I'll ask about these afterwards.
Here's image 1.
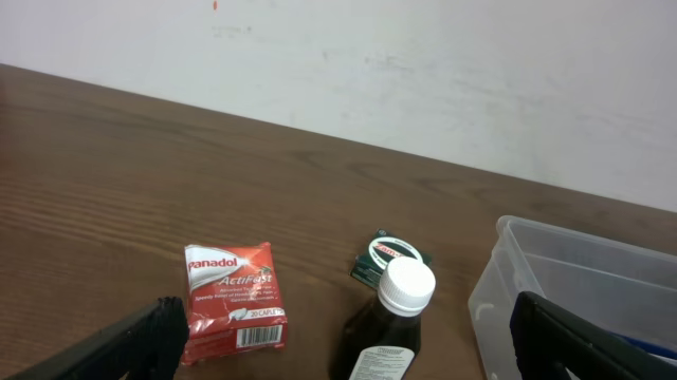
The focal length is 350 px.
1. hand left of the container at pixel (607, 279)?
Yes.
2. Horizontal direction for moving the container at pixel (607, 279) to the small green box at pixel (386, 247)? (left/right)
Left.
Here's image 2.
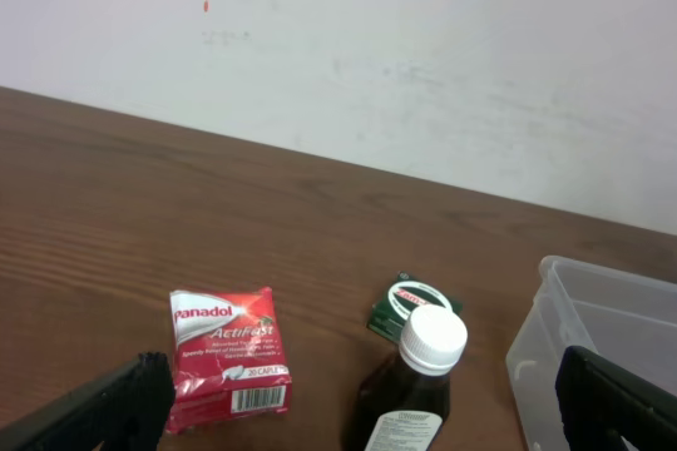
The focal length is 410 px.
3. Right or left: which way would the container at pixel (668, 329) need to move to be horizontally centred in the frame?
Left.
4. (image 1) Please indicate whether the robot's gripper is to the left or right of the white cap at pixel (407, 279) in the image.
Left.
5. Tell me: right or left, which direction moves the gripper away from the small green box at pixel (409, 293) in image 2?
Left.
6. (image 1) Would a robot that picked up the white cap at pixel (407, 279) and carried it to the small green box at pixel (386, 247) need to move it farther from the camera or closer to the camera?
Farther.
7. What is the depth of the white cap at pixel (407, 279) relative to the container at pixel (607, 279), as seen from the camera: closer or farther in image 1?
Closer.
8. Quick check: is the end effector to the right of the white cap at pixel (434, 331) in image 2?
No.
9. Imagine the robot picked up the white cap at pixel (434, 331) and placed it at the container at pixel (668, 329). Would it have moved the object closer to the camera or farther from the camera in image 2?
Farther.
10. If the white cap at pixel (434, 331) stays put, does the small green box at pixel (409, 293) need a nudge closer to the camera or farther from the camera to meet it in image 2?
Closer.
